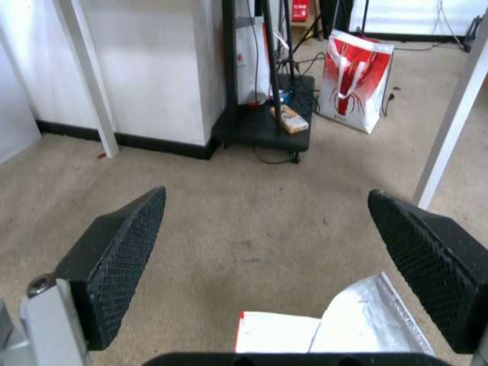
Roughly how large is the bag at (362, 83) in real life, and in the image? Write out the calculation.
Physical size ≈ 28.9 cm
Opposite edges: (322, 75), (384, 88)
Apparent size = sqrt((384 - 322)^2 + (88 - 75)^2) = 63 px
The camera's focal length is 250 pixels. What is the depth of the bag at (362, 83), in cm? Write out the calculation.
Depth = focal length * physical size / apparent size = 250 * 28.9 / 63 = 114.7 cm
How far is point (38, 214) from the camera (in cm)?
85.8
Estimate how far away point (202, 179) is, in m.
0.971
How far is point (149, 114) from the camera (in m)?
1.039
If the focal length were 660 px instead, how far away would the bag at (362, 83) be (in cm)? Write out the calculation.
Depth = focal length * physical size / apparent size = 660 * 28.9 / 63 = 302.8 cm
